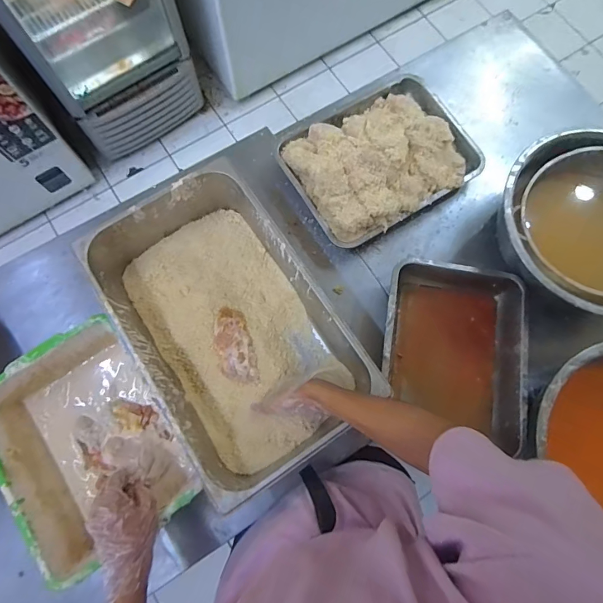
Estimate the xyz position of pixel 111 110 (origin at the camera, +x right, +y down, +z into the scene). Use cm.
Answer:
(-82.0, -82.2, 171.9)

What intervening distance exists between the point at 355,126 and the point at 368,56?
5.237 ft

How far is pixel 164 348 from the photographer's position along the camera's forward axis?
0.77 m

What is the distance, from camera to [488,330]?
0.80 m

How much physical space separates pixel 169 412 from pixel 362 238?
0.49 m

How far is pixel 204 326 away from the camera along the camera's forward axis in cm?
79.2

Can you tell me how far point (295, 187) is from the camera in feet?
2.81

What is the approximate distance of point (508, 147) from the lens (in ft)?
3.06

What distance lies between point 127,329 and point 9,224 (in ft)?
5.38

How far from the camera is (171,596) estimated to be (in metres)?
0.65

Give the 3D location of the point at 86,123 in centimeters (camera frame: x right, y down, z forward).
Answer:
(-91.4, -75.8, 169.4)

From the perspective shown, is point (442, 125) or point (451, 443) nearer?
point (451, 443)

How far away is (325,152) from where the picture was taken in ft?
2.80

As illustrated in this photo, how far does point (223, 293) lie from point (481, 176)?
64.9cm

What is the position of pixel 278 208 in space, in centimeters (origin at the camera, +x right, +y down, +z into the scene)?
(-5.2, -20.7, 88.8)

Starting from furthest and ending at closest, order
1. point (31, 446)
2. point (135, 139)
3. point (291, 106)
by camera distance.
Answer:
point (291, 106) → point (135, 139) → point (31, 446)

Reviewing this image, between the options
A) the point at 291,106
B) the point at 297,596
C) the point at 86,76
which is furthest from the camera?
the point at 291,106

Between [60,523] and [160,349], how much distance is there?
0.32 metres

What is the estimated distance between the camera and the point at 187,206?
806 millimetres

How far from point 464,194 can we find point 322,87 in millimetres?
1515

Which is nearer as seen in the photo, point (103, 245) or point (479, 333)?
point (103, 245)

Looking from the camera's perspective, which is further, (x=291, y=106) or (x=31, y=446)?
(x=291, y=106)

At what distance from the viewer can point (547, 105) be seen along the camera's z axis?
0.97 metres
